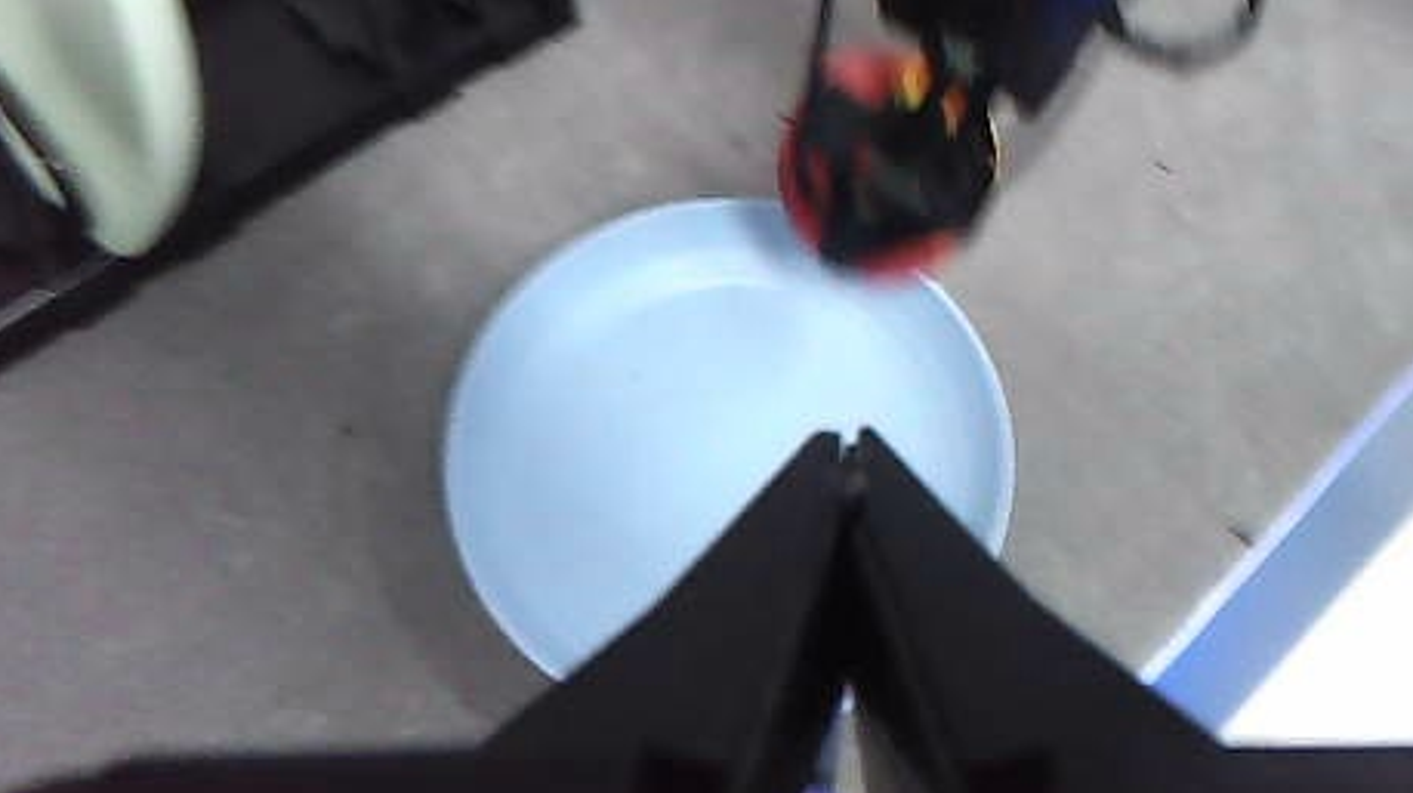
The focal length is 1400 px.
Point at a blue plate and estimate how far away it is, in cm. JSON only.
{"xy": [680, 347], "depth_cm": 53.5}
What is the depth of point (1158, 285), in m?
0.572
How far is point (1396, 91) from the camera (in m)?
0.638
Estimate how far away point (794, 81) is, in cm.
61.5
